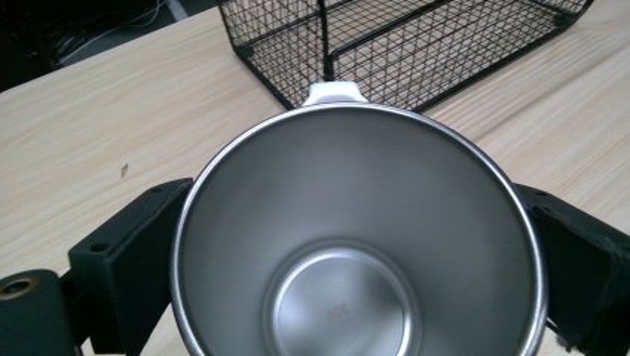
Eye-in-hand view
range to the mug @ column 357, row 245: 11.2 cm
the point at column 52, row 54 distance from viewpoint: 160.2 cm
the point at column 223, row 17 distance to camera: 33.7 cm
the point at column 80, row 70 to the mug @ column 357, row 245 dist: 42.7 cm
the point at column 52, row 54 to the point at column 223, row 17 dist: 181.3 cm
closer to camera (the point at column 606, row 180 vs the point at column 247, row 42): The point at column 606, row 180
